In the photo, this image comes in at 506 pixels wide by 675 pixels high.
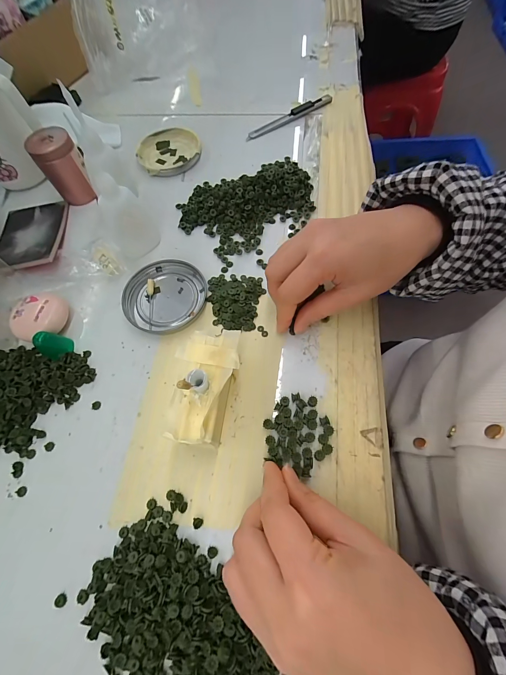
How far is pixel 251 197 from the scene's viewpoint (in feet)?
1.048

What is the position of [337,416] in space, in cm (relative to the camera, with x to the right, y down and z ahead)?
(6.7, 6.3, 23.3)

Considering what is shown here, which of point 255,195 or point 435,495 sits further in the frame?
point 255,195

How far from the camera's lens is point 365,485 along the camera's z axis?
212 mm

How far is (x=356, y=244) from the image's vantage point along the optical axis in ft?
0.653

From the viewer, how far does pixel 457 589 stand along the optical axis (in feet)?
0.506

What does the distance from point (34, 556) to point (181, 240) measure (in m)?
0.292

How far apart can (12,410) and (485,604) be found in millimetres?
332

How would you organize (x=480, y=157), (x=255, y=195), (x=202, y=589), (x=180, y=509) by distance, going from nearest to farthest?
(x=202, y=589) < (x=180, y=509) < (x=255, y=195) < (x=480, y=157)

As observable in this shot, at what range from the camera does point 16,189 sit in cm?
36.1

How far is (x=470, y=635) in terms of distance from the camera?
0.456 feet

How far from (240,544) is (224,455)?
7.1 cm

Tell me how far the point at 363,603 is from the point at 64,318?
298 mm

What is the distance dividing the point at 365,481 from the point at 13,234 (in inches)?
16.73

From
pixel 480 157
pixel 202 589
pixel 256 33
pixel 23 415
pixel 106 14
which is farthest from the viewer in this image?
pixel 480 157

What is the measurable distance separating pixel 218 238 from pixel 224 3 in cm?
83.9

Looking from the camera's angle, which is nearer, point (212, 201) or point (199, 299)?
point (199, 299)

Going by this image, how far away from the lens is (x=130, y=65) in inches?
17.71

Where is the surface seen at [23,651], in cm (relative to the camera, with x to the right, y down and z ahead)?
(-14.5, 19.8, 18.5)

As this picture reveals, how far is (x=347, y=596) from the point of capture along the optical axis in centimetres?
12.5

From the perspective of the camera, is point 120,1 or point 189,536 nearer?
point 189,536

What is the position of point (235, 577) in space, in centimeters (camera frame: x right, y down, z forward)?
(-1.0, 12.9, 15.8)

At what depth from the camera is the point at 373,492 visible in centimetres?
21.0
